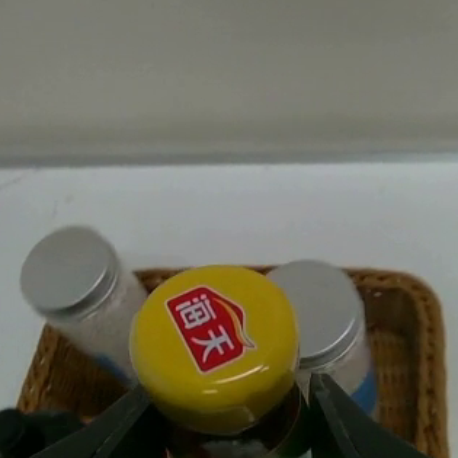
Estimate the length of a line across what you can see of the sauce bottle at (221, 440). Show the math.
True size ≈ 3.1 cm
Edges: (169, 447), (305, 431)
Size in the image = sqrt((305 - 169)^2 + (447 - 431)^2) = 137 px
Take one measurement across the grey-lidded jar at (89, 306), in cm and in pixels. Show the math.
True size ≈ 5.4 cm
Edges: (66, 336), (123, 266)
Size in the image = sqrt((123 - 66)^2 + (336 - 266)^2) = 90 px
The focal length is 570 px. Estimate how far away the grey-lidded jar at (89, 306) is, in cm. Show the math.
Distance from the camera = focal length * true size / size in the image = 570 * 5.4 / 90 = 34.2 cm
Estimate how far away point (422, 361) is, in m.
0.360
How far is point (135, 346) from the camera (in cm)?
10.9
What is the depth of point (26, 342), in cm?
51.5
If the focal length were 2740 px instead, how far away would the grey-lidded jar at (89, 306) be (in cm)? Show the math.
Distance from the camera = focal length * true size / size in the image = 2740 * 5.4 / 90 = 164.4 cm
